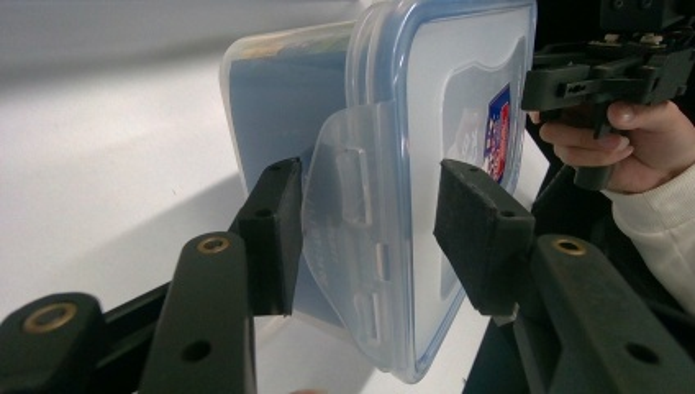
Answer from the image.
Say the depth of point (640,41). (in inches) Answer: 9.4
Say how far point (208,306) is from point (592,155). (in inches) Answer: 11.4
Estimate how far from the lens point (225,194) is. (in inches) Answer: 7.2
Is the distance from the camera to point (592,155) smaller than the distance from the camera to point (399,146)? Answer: No
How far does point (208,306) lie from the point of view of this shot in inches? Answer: 2.2
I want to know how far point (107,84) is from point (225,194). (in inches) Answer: 2.9
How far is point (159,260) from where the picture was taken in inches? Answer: 6.0
